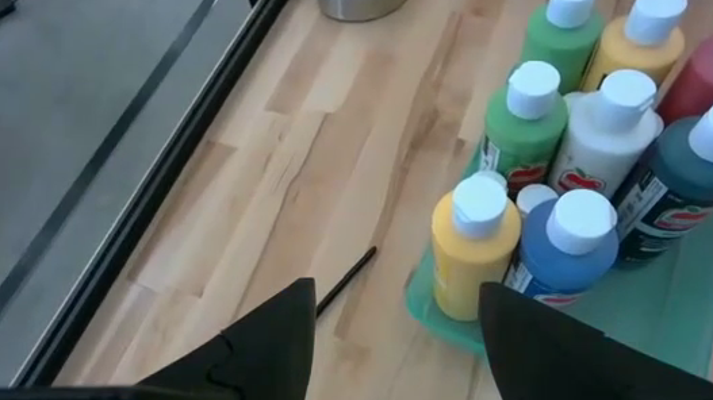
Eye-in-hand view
<question>How far is the fingertip position from the yellow bottle near x=475, y=250?</question>
<answer>roughly 14.2cm</answer>
<question>How far is the blue bottle near x=574, y=245 from where the fingertips are?</question>
<answer>roughly 14.2cm</answer>
